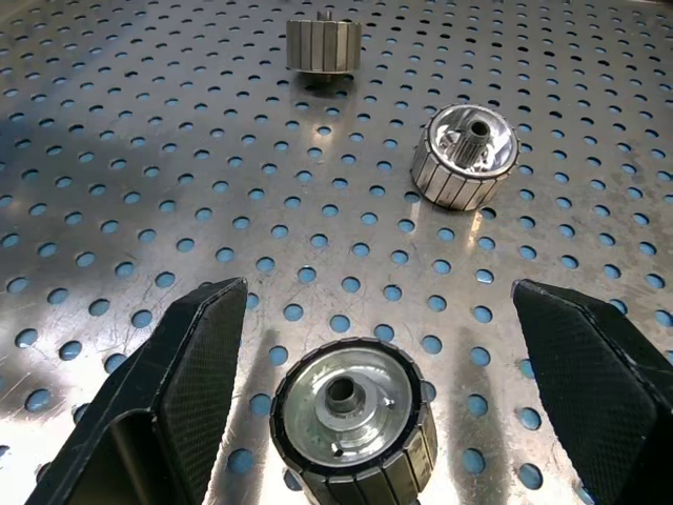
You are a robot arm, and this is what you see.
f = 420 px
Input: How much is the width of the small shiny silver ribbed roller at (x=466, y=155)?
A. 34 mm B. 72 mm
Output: A
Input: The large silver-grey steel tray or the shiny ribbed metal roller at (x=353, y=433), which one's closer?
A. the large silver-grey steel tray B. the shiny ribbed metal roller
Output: B
